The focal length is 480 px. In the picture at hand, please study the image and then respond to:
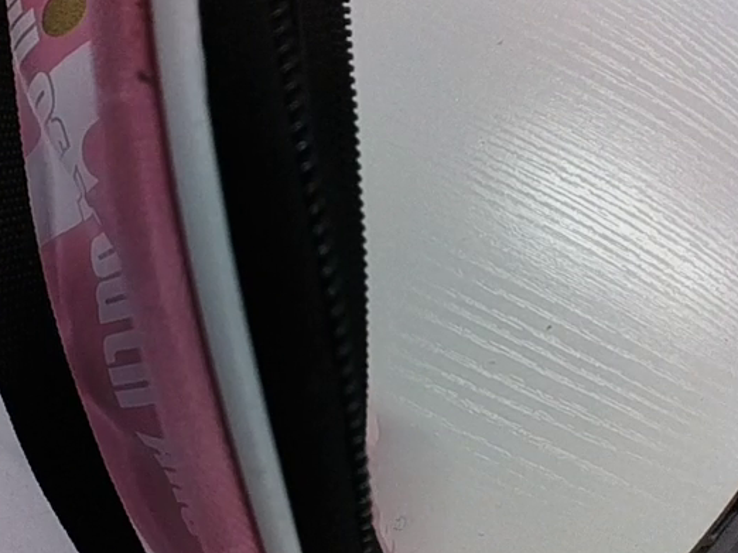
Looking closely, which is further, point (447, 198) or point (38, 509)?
point (38, 509)

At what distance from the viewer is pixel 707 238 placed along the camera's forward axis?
0.12m

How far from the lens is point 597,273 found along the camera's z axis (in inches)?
4.84

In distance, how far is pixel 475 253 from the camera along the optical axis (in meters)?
0.13

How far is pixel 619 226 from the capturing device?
4.73 inches

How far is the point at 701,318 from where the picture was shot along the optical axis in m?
0.12

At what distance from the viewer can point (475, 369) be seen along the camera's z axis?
0.13 m

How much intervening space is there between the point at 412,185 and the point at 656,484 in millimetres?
126

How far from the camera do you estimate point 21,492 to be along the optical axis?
0.529ft

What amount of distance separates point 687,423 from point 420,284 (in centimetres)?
10.0

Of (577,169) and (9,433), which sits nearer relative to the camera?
(577,169)

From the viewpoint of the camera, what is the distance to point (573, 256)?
0.12 meters

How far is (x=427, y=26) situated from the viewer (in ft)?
0.38

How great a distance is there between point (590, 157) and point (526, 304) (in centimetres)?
4.4

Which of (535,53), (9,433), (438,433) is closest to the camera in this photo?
(535,53)

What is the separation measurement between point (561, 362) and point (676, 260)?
0.04 metres

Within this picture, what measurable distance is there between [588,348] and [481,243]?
44 millimetres

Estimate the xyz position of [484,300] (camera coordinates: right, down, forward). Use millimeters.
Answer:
(31, 6, 127)

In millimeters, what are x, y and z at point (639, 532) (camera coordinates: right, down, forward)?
(97, 88, 135)

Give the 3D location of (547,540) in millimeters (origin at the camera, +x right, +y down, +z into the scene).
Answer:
(62, 88, 138)

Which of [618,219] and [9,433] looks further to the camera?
[9,433]

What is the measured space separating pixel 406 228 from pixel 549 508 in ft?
0.33

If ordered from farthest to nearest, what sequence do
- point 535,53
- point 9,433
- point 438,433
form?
point 9,433, point 438,433, point 535,53
